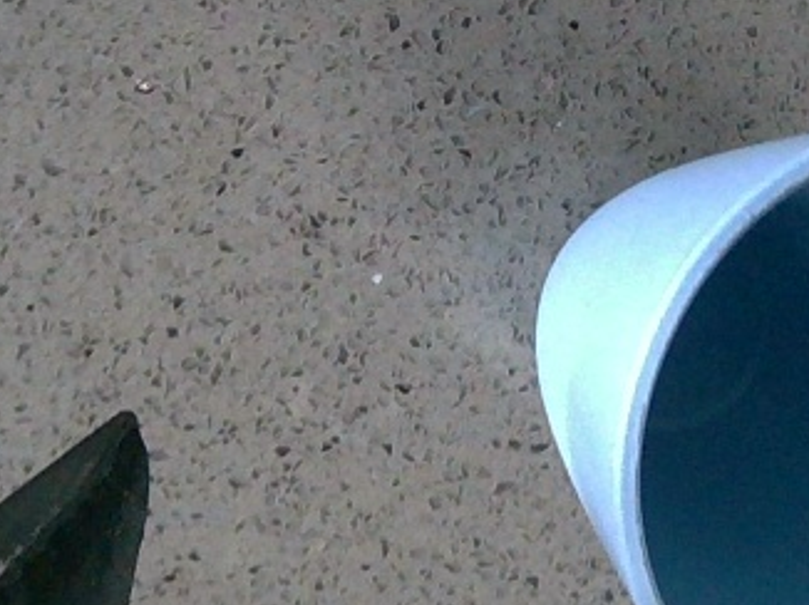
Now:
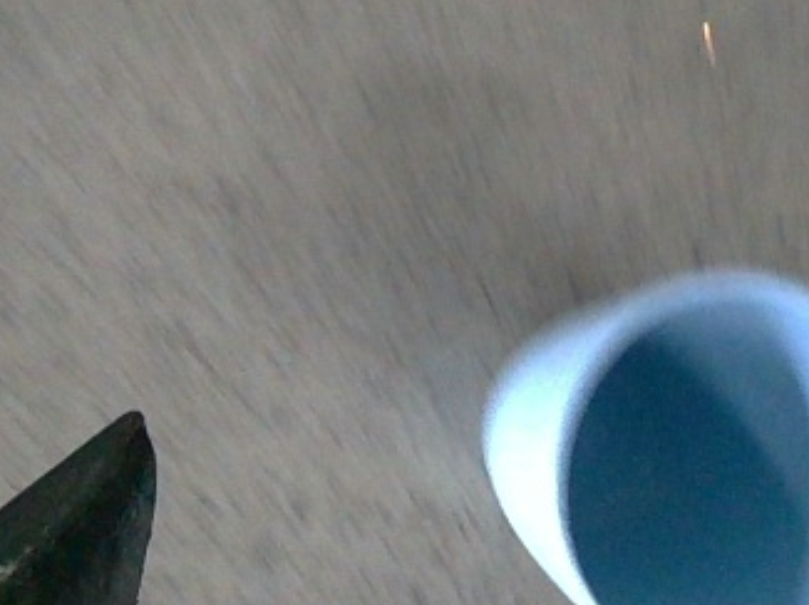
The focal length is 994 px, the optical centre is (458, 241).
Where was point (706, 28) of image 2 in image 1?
out of view
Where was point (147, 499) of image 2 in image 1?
on the gripper
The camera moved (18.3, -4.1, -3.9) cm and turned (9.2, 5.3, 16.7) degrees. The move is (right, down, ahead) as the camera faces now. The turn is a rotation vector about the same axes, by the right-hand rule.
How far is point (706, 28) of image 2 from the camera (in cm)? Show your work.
In image 1: out of view, so can't triangulate
Depth ≈ 33.4 cm
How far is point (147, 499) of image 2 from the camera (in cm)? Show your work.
In image 1: it moves with the camera, so can't triangulate
Depth ≈ 10.1 cm
